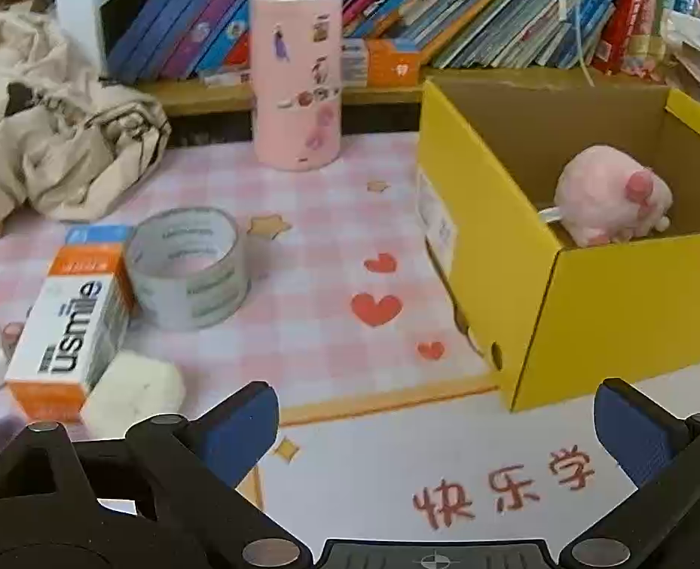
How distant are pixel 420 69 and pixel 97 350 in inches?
19.69

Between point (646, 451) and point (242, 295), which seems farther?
point (242, 295)

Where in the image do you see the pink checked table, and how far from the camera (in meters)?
(316, 260), 0.423 meters

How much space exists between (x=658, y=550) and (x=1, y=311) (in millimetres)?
443

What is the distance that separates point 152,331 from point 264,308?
0.08m

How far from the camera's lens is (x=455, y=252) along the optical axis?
377 mm

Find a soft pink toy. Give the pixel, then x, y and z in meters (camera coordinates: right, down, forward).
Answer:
[614,196], at (0.197, -0.065, 0.386)

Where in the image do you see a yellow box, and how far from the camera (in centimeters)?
(648,313), 27.6 centimeters

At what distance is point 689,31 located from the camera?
22.40 inches

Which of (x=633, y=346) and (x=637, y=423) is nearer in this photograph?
(x=637, y=423)

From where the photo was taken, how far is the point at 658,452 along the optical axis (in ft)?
0.31

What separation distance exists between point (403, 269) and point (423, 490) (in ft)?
0.59

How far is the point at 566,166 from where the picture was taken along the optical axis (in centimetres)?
41.8

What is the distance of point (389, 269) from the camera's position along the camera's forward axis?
41.4 centimetres

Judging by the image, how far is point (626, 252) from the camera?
0.24m

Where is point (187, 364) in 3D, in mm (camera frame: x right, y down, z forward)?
(-103, 50, 344)

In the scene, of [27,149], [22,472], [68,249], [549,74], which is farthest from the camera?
[549,74]

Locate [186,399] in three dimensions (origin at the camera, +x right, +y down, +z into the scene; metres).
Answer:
(-0.098, 0.068, 0.323)

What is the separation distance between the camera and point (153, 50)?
577 mm

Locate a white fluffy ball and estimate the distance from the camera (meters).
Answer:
[136,390], 0.291 meters

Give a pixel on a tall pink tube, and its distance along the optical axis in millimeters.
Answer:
(295, 77), 464 millimeters

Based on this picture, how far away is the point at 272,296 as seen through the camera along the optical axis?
0.39m
